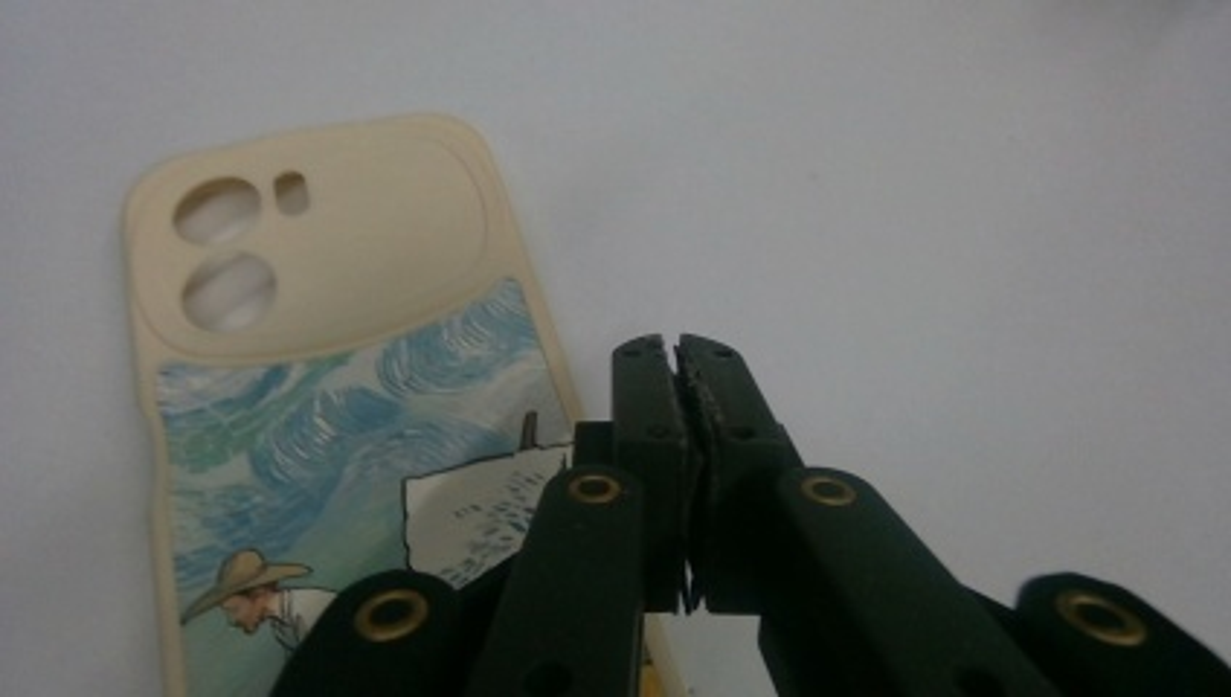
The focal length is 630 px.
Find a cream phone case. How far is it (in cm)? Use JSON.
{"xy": [352, 361], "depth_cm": 13.3}
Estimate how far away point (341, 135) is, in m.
0.165
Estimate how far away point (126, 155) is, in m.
0.156
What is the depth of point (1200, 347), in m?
0.177
